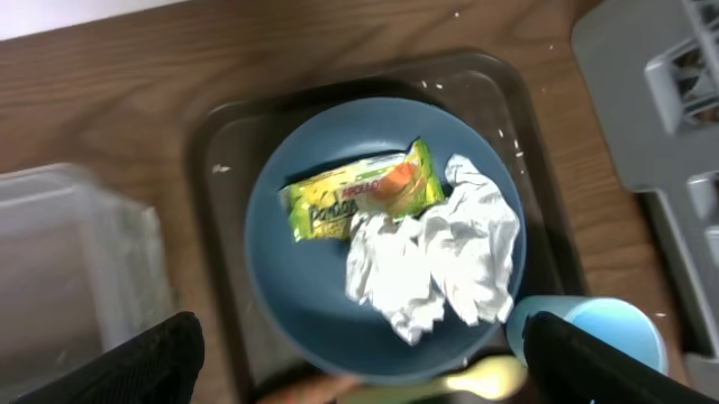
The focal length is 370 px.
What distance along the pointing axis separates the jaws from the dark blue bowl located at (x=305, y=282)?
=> 0.162 m or so.
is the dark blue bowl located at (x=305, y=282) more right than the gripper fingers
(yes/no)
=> no
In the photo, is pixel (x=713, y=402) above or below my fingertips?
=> Pixel (x=713, y=402) appears below the fingertips in the photo.
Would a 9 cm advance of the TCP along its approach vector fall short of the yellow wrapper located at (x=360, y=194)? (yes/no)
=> yes
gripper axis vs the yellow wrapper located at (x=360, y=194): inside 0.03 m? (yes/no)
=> no
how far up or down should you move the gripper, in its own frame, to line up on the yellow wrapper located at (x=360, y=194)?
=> It's 0.050 m down in the gripper's frame.
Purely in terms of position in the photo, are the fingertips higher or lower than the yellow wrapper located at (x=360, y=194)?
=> The fingertips are lower in the photo.
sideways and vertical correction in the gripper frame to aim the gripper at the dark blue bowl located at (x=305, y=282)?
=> It's 0.045 m left and 0.112 m down.
